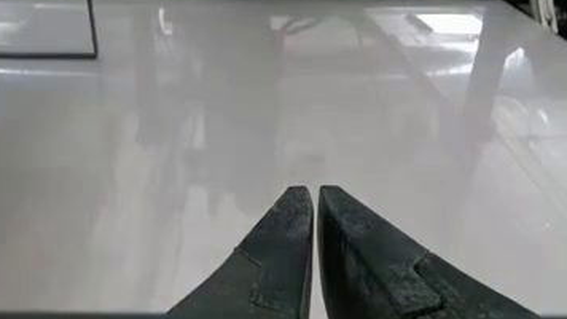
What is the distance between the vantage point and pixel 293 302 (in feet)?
0.208

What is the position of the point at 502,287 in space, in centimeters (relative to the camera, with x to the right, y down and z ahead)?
(11.8, 6.9, 28.7)

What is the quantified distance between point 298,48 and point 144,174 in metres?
0.255

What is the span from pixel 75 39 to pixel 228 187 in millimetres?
299

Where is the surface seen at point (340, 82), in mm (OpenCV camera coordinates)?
(52, -72, 480)

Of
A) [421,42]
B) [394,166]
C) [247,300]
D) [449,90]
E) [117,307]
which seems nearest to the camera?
[247,300]

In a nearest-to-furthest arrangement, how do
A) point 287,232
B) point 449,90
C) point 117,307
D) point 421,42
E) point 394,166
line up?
point 287,232, point 117,307, point 394,166, point 449,90, point 421,42

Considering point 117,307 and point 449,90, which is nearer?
point 117,307

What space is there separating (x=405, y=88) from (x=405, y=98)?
22mm

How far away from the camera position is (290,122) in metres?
0.417

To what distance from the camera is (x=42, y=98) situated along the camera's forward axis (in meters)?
0.428

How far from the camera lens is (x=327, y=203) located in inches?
3.80

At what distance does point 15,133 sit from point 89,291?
0.178 meters

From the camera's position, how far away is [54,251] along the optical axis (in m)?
0.288

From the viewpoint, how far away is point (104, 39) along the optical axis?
53.4 cm

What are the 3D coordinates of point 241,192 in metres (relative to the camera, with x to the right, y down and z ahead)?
(-0.028, 0.021, 0.340)

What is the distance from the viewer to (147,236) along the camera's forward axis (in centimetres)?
30.2

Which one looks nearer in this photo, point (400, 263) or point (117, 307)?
point (400, 263)

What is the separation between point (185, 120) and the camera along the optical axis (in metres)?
0.408

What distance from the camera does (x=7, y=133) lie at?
381 millimetres

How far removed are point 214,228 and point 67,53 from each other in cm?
29.8

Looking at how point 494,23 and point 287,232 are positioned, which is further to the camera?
point 494,23

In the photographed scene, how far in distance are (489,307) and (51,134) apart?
1.248ft
